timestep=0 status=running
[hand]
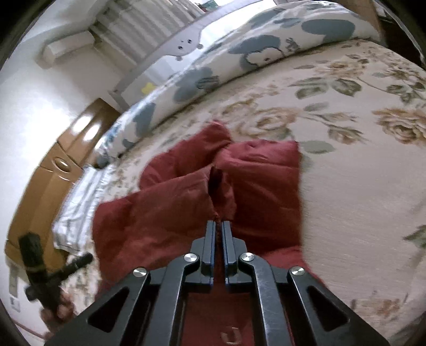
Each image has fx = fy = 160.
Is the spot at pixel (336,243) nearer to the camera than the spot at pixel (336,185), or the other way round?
spot at pixel (336,243)

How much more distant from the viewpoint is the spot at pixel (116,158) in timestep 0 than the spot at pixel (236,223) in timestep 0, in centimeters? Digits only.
79

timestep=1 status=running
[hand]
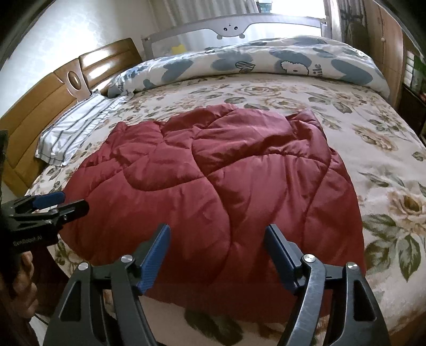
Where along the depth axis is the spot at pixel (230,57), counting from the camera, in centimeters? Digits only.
69

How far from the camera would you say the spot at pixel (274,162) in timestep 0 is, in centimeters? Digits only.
17

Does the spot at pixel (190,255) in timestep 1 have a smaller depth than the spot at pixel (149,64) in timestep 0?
Yes

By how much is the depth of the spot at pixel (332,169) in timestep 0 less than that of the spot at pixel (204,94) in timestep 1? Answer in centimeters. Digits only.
43

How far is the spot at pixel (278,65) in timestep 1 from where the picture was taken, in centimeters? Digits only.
64

